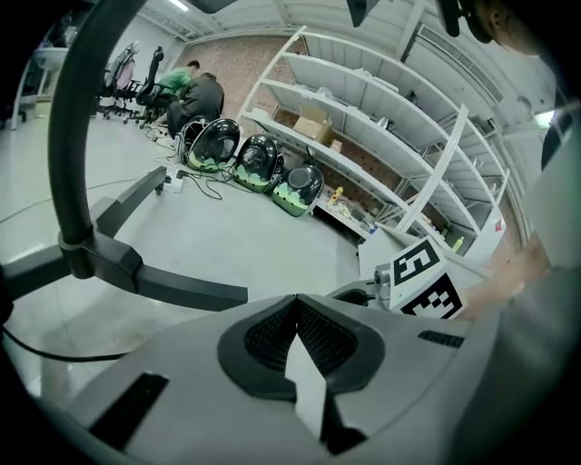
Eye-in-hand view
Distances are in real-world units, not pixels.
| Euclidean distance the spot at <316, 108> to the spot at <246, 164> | 31 inches. |
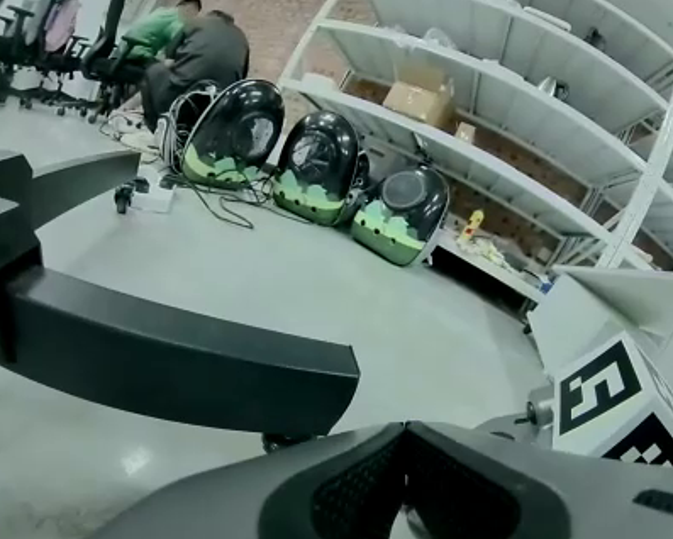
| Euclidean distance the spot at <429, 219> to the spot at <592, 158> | 43 inches. |
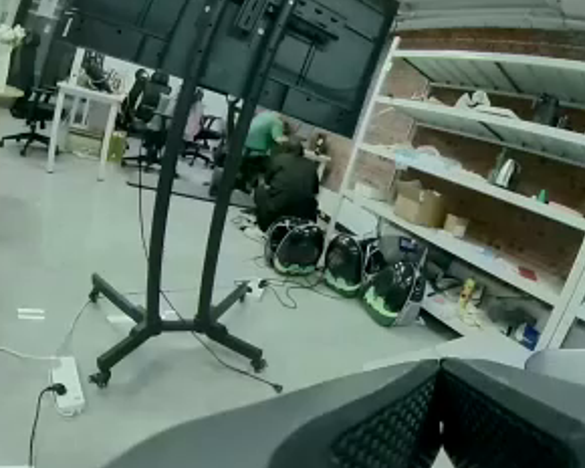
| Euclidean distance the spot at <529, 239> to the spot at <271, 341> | 73 inches. |
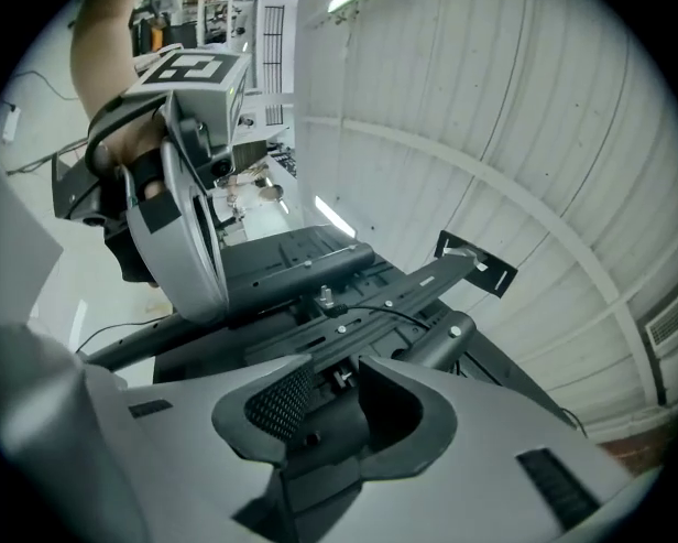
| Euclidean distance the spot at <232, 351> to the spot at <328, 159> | 124 inches. |
